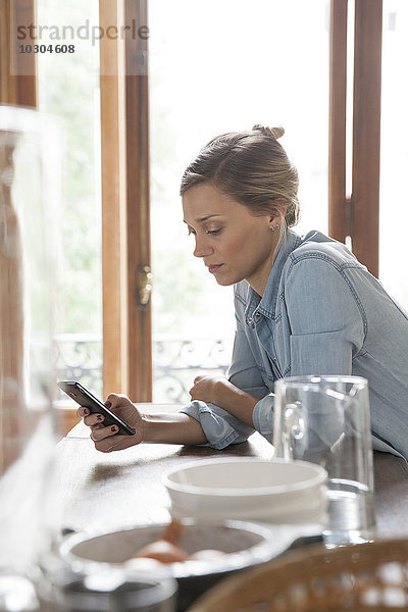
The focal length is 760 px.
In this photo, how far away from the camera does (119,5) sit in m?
2.81

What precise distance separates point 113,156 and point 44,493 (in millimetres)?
2446

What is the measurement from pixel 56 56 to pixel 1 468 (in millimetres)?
2580

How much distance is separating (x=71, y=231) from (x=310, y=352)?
1778mm

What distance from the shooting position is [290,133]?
9.39 feet

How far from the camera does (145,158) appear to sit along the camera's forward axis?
2.85 m

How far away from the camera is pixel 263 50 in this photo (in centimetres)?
286

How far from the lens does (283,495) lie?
608mm

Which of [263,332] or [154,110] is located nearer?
[263,332]

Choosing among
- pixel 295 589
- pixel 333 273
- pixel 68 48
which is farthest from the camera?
pixel 68 48

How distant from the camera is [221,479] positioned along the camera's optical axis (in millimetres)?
749

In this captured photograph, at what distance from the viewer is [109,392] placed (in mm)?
2852

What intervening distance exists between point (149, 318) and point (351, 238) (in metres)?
0.82

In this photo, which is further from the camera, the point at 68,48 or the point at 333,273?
the point at 68,48

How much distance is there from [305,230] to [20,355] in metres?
2.45

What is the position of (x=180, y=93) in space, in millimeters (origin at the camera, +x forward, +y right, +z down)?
(2871, -91, -806)

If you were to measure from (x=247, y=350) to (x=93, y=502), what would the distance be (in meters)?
0.74

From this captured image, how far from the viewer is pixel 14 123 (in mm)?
518

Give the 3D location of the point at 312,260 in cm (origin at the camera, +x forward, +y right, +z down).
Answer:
(141, 20, -8)

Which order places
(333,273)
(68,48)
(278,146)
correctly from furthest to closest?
(68,48) > (278,146) > (333,273)

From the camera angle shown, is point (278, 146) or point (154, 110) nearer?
point (278, 146)

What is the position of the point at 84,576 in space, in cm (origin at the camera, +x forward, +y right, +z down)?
(44, -7, 16)

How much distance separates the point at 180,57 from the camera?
9.36ft
